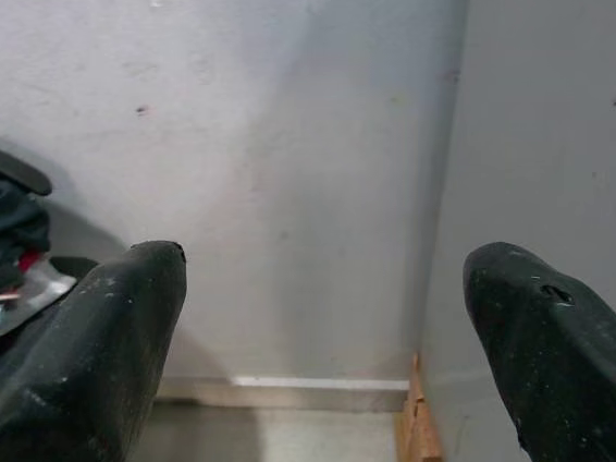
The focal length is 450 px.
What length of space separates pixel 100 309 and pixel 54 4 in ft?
2.003

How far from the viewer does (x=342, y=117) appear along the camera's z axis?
59.4 centimetres

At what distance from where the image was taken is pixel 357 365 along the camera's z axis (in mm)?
861

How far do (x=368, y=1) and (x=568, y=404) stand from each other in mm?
533

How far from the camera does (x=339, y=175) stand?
0.641 m

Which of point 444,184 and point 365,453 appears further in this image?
point 365,453

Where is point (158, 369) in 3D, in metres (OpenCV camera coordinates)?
(-0.030, 0.028, 0.088)

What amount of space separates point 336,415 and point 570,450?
36.37 inches

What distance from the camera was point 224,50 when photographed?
1.815 feet

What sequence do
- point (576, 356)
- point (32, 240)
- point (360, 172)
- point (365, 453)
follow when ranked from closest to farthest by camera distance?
1. point (576, 356)
2. point (32, 240)
3. point (360, 172)
4. point (365, 453)

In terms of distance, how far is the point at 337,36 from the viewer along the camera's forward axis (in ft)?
1.762

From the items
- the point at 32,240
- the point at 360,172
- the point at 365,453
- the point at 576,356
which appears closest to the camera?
the point at 576,356

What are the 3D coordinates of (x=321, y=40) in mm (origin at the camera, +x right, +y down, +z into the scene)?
(16, -228, 541)

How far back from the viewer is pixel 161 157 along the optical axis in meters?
0.639

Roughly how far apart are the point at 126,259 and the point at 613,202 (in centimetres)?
28.8

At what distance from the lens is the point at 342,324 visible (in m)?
0.804

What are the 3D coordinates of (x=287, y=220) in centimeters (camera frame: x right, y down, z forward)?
(-3.2, -1.5, 68.9)

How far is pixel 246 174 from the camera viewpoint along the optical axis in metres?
0.650

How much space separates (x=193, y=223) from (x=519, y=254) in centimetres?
64.8

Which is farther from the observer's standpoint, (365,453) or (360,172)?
(365,453)

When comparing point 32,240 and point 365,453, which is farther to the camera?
point 365,453

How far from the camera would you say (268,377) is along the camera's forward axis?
0.894 metres

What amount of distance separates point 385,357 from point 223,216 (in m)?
0.415
